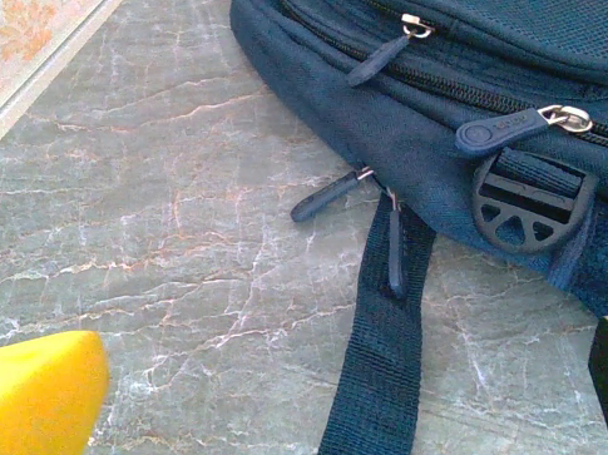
**To wedge a folded napkin into the gap between the dark strap at pixel <379, 361> and the black buckle at pixel <533, 206>, which side of the black buckle at pixel <533, 206> should it go against, from the camera's view: right or left?**
left

**Which side of the black buckle at pixel <533, 206> do I nudge, right or left, so it ends up farther from the middle of the image?**
left

**Which of the black buckle at pixel <533, 206> or the dark strap at pixel <379, 361> survives longer if the picture is cropped downward from its top?**
the dark strap

